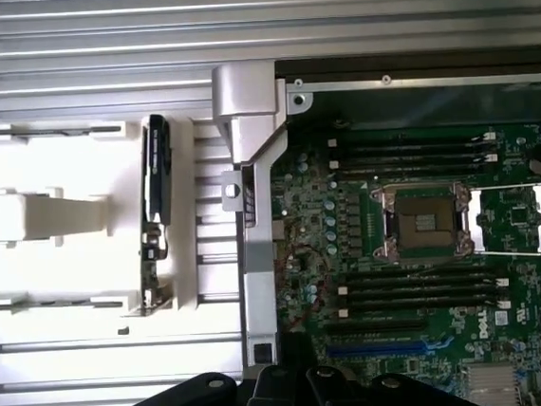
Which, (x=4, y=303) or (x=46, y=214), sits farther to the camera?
(x=4, y=303)

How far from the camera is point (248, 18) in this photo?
38.4 centimetres

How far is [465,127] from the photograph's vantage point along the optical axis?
14.23 inches

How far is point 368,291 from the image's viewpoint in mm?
356

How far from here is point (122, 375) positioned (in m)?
0.371

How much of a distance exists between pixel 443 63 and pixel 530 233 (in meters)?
0.240

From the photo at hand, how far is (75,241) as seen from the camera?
0.367 metres

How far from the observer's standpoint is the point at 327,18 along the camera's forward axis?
38.2cm

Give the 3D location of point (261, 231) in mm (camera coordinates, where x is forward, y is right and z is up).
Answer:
(224, -5, -17)

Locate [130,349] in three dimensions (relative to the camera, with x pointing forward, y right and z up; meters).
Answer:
(0.372, -0.141, -0.148)

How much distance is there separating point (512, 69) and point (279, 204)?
21.1 centimetres

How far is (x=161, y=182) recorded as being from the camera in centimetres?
30.4

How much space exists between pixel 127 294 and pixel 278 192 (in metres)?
0.177

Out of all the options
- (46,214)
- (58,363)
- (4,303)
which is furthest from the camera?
(58,363)

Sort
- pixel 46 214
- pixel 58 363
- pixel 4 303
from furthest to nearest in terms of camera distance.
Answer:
pixel 58 363, pixel 4 303, pixel 46 214

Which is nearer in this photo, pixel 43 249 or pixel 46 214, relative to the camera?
pixel 46 214

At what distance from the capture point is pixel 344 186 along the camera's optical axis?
36.2 centimetres

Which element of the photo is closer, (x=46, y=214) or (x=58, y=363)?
(x=46, y=214)

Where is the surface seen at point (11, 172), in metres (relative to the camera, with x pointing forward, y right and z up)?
(0.370, -0.262, 0.031)

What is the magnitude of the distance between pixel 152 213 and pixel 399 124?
23.9cm

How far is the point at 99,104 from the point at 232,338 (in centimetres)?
27.6

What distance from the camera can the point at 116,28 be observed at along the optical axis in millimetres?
386

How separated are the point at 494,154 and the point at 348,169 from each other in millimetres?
135
